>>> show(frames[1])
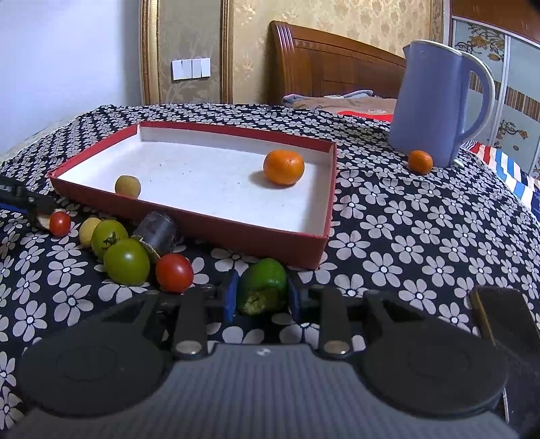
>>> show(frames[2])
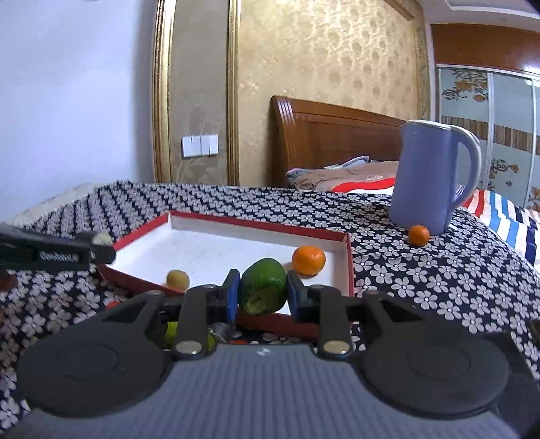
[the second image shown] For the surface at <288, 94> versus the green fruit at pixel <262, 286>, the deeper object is the surface at <288, 94>.
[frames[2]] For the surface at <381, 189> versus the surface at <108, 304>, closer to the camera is the surface at <108, 304>.
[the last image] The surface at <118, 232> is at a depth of 44.7 cm.
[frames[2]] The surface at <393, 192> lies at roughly 52.3 cm from the camera.
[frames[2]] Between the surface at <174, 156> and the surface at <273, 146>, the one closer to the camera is the surface at <174, 156>.
